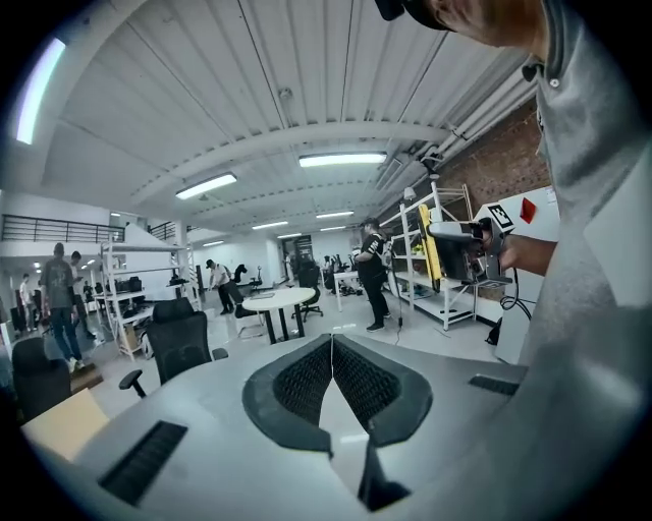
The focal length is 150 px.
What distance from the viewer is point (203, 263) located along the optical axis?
4.554 metres

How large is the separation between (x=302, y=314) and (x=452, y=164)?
366.0 centimetres

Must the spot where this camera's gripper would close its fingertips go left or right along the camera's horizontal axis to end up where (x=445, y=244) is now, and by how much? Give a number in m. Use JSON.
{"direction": "right", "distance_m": 0.194}

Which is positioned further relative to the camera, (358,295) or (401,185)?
(358,295)

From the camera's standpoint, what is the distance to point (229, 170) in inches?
78.36

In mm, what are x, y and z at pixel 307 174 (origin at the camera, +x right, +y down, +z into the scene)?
(-425, -1650, 2660)

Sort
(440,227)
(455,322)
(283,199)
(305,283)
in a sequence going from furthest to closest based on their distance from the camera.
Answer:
(283,199), (305,283), (455,322), (440,227)

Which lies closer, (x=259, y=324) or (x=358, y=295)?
(x=259, y=324)

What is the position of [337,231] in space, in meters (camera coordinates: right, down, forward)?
(0.241, -0.956, 4.714)

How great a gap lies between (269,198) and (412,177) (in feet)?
10.202

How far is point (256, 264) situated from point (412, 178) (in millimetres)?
4843

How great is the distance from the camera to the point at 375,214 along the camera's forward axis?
472.5 cm

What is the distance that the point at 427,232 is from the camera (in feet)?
0.723

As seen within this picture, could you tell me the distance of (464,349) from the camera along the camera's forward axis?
1.197 meters

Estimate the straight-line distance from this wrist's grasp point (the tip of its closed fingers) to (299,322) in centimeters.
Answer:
196.8

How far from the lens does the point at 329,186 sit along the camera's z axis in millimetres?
3267

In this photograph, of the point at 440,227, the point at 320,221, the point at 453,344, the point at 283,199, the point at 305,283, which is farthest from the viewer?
the point at 320,221

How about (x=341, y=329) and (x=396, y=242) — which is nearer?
(x=341, y=329)

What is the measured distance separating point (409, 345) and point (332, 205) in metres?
4.122

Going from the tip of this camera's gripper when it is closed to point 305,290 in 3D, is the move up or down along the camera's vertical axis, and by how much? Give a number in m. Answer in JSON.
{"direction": "down", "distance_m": 0.333}

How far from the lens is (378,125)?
1471mm

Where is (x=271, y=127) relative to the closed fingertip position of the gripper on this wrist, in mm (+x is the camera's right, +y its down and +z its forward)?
(-683, -1616, 1287)

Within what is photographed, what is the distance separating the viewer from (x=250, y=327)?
2583 millimetres

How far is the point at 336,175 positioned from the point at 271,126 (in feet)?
5.474

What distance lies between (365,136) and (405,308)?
2.757m

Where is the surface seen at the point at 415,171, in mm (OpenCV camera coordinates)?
(1487, -1595, 2287)

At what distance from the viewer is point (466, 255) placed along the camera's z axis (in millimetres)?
223
